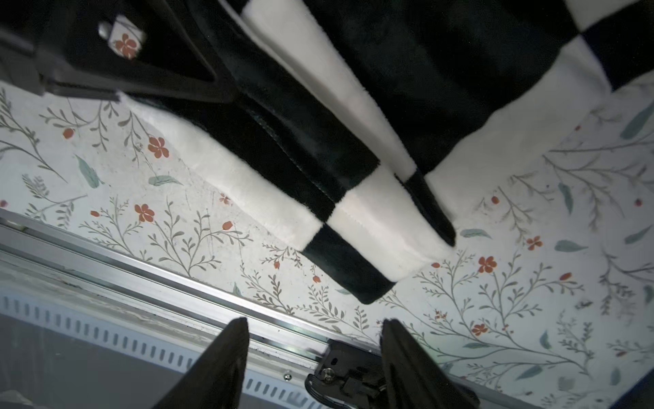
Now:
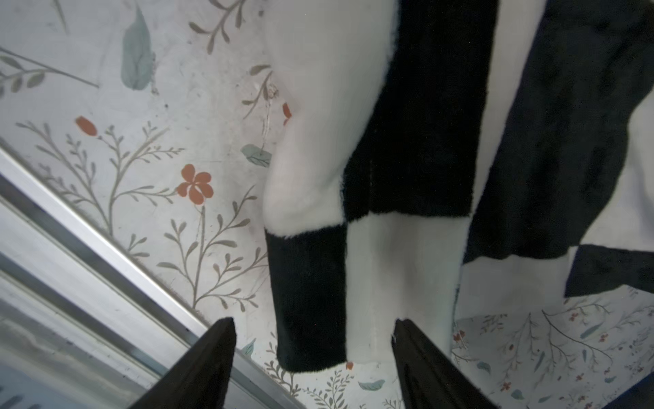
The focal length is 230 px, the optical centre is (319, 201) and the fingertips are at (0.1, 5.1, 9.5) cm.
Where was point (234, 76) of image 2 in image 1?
[120, 152]
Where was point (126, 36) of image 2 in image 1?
[80, 169]
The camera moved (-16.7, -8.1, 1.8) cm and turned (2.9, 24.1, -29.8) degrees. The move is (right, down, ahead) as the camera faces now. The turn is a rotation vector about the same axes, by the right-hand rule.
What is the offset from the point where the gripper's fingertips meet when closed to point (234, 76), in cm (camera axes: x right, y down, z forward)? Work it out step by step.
In image 1: (120, 152)
Lens distortion: small
Corrected for the turn = (120, 152) rotated by (-2.9, -24.1, 29.8) degrees = (-45, -47)
Parallax in x = -45 - 234 = -279 px
Pixels from centre = -45 - 319 = -364 px
Depth = (focal length × move right - pixels from centre × move ahead) / parallax = (230 × (-16.7) - (-364) × 1.8) / (-279) = (-3841 - (-655.2)) / (-279) = -3185.8 / (-279) = 11.4 cm
Right of the camera ≈ -4.2 cm
Down from the camera ≈ -5.8 cm
From the fingertips = (right, down, depth) - fingertips = (-4.2, -5.8, 11.4) - (0.1, 5.1, 9.5) = (-4.3, -10.9, 1.9) cm
Between the fingers? no
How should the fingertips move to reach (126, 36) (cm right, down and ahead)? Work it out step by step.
In image 1: (80, 169)
Lens distortion: small
Corrected for the turn = (80, 169) rotated by (-2.9, -24.1, 29.8) degrees = (-169, -92)
Parallax in x = -169 - 126 = -295 px
Pixels from centre = -169 - 319 = -488 px
Depth = (focal length × move right - pixels from centre × move ahead) / parallax = (230 × (-16.7) - (-488) × 1.8) / (-295) = (-3841 - (-878.4)) / (-295) = -2962.6 / (-295) = 10.0 cm
Right of the camera ≈ -8.4 cm
Down from the camera ≈ -6.7 cm
From the fingertips = (right, down, depth) - fingertips = (-8.4, -6.7, 10.0) - (0.1, 5.1, 9.5) = (-8.5, -11.8, 0.5) cm
Between the fingers? no
